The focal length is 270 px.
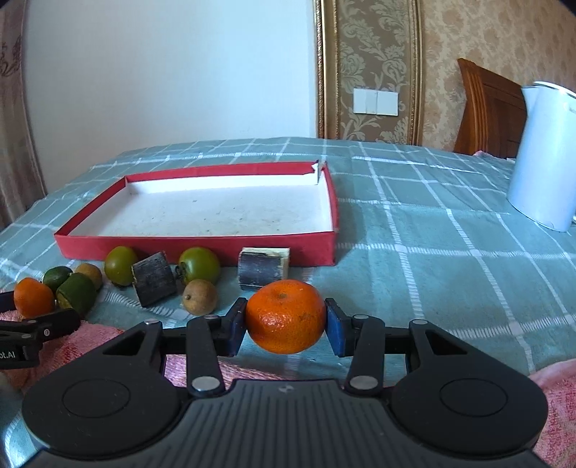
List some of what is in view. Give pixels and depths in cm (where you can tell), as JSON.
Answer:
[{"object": "small orange tangerine", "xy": [286, 316], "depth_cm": 11.6}, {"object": "white kettle", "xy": [547, 158]}, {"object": "red tray", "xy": [203, 242], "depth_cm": 21.5}, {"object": "green checked tablecloth", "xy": [432, 230], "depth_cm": 27.7}, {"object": "pink towel", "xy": [554, 396]}]

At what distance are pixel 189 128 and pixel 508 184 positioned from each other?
3.230 feet

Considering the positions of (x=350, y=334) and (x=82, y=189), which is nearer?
(x=350, y=334)

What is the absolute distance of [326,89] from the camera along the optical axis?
77.4cm

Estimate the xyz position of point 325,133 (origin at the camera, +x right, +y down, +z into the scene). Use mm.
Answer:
(135, -362, 854)

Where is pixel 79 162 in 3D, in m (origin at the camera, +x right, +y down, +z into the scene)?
(-0.872, -0.326, 0.853)

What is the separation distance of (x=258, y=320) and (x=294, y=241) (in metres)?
0.104

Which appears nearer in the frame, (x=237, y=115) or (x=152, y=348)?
(x=152, y=348)

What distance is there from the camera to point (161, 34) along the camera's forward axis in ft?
2.192

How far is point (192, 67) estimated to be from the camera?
759mm

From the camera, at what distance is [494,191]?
1.266 feet

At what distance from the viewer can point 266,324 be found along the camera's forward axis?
0.381 feet

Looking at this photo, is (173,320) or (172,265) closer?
(173,320)

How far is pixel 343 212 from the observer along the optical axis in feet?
1.034

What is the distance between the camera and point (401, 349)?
0.277 ft

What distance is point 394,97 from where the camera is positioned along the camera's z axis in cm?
81.0

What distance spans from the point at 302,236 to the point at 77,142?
3.710 ft

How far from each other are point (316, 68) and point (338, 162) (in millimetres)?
484
